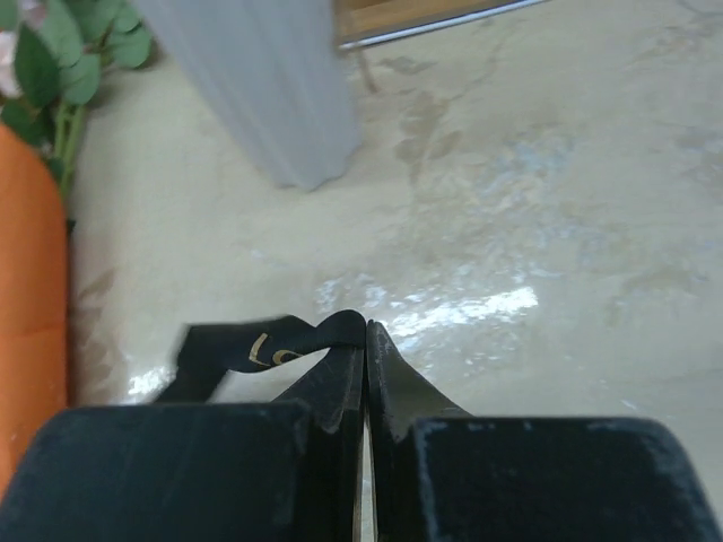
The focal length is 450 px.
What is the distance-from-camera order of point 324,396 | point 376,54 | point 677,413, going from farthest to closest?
point 376,54 → point 677,413 → point 324,396

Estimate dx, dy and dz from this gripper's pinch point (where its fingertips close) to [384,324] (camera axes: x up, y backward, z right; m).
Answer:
(-0.013, -0.142, 0.011)

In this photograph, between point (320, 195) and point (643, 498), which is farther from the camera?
point (320, 195)

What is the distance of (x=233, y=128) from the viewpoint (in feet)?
0.795

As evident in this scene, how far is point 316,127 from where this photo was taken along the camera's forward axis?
0.815 ft

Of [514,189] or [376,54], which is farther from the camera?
[376,54]

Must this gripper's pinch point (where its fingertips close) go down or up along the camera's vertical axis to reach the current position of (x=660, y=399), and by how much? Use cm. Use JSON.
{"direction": "down", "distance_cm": 5.6}

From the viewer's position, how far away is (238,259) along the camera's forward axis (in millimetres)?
311

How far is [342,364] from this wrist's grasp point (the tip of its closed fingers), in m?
0.047

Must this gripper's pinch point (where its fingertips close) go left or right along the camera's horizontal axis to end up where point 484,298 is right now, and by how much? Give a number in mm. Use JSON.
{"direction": "right", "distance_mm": 75}

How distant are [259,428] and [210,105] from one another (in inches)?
9.06

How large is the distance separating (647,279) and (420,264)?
0.145 m

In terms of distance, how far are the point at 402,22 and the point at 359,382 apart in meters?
0.321

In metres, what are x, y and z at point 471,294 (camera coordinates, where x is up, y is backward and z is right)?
(-0.011, -0.290, 0.066)

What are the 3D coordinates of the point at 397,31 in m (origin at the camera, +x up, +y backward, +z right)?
(0.187, -0.334, 0.020)

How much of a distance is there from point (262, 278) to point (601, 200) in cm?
23.5

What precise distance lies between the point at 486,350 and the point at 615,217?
12.4 cm

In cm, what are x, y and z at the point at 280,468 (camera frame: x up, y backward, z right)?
(-1.4, -3.2, -0.6)

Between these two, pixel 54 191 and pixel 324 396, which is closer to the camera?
pixel 324 396

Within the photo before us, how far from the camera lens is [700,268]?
0.280 m

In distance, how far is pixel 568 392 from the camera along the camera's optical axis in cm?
27.2

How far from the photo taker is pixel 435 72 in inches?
12.89

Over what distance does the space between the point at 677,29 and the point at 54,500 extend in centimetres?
42.2

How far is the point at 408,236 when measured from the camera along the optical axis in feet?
0.993

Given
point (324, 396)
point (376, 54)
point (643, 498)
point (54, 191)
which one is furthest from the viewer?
point (376, 54)

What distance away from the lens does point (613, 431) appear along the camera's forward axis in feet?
0.107

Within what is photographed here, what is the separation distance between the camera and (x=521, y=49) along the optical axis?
0.325 meters
